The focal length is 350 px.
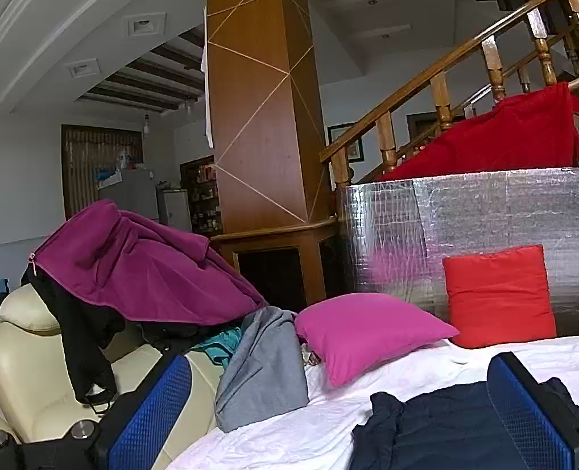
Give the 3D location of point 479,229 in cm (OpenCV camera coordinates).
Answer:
(70.9, -2.6, 117.1)

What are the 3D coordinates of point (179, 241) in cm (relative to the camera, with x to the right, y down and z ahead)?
(-31.7, 1.5, 96.8)

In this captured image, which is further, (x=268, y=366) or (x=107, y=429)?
(x=268, y=366)

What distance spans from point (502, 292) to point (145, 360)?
3.728ft

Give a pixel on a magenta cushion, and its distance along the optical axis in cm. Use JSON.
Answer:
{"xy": [371, 333], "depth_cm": 86.6}

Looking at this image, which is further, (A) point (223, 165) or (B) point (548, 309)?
(A) point (223, 165)

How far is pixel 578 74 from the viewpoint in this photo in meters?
1.857

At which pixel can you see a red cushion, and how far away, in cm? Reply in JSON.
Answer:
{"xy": [499, 296], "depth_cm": 103.3}

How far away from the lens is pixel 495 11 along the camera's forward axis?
8.769 ft

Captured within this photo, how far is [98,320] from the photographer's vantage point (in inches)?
27.16

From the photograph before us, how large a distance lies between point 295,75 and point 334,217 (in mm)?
593

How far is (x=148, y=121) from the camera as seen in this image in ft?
16.010

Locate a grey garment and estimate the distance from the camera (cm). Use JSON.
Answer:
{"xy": [263, 370], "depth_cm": 90.6}

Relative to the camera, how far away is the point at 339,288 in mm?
1416

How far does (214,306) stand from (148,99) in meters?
4.390

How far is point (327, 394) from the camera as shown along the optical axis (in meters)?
0.885

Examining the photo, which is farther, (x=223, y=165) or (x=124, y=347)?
(x=223, y=165)

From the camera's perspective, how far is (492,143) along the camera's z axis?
3.642 ft

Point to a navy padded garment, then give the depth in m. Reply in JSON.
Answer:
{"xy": [442, 450], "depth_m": 0.481}

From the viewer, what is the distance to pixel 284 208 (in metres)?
1.265

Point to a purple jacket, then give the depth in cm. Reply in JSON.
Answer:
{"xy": [138, 262], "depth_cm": 81.2}

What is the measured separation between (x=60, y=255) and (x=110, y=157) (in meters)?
4.349
